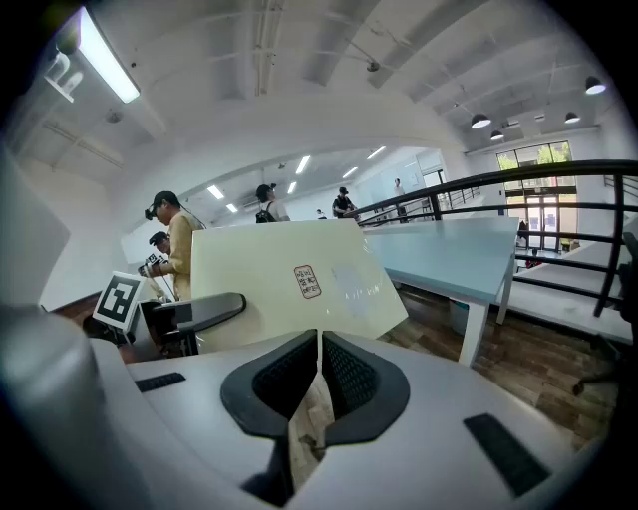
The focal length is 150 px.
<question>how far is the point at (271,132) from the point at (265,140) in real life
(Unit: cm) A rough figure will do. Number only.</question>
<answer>16</answer>
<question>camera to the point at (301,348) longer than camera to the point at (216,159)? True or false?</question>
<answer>False.</answer>
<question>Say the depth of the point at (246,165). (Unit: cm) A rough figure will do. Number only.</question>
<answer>180</answer>
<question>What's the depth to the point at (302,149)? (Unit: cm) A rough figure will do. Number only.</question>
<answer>205</answer>
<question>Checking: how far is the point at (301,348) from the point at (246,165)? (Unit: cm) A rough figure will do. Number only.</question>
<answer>240</answer>
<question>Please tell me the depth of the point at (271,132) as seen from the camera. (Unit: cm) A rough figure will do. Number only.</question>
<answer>180</answer>
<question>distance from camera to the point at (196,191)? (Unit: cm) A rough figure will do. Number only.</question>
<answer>172</answer>
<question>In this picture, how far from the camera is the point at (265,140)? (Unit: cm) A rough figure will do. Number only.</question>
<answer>181</answer>
